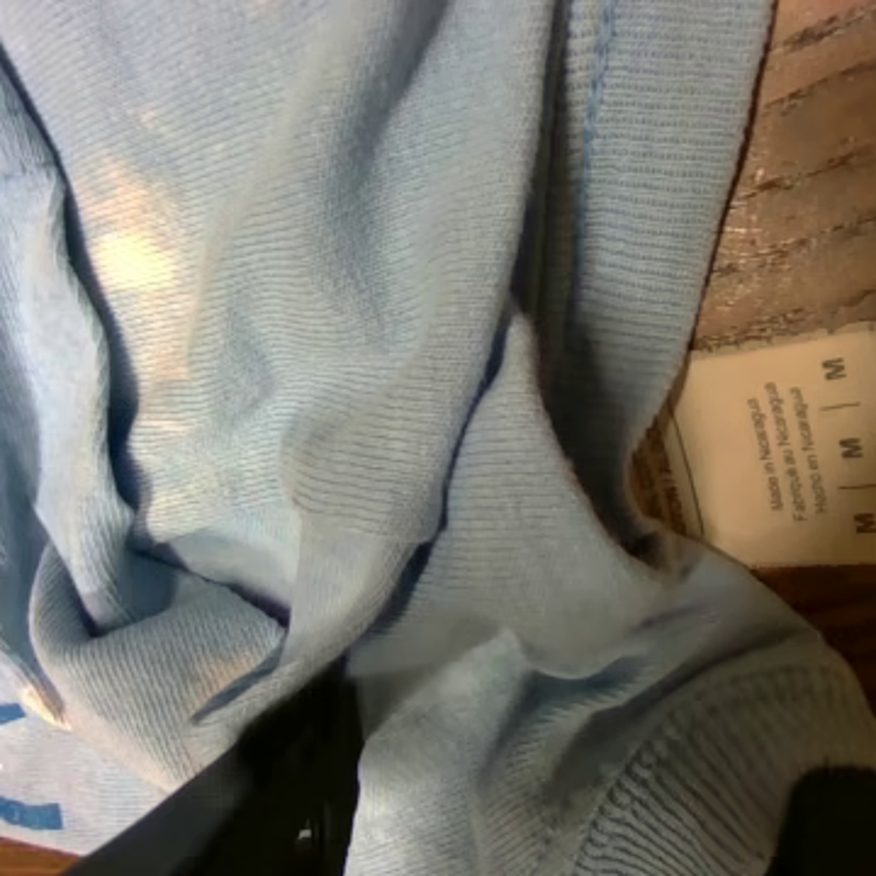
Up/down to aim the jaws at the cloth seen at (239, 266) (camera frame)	Up.
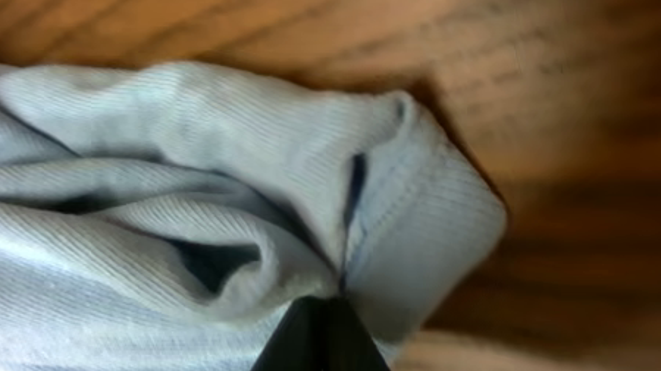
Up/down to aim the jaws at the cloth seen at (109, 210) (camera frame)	Up.
